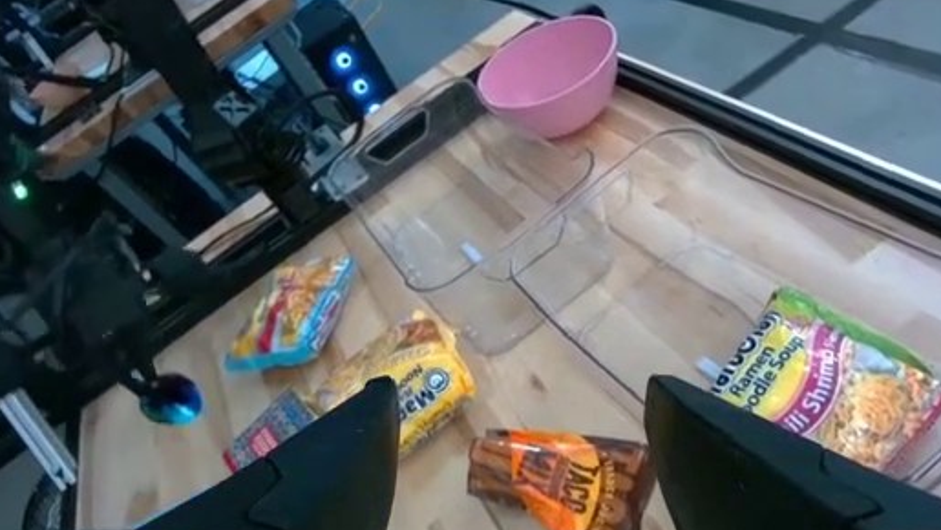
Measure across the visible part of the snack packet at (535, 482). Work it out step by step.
Actual size ≈ 11.4 cm
Opposite edges: (470, 467), (643, 507)
Apparent size = √((643 - 470)² + (507 - 467)²) = 178 px
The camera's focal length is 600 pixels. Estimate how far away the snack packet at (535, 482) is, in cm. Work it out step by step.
Depth = focal length × actual size / apparent size = 600 × 11.4 / 178 = 38.4 cm
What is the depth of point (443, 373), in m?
0.451
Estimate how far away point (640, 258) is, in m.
0.497
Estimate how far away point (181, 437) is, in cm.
59.9
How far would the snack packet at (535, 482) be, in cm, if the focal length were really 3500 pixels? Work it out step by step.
Depth = focal length × actual size / apparent size = 3500 × 11.4 / 178 = 224.2 cm
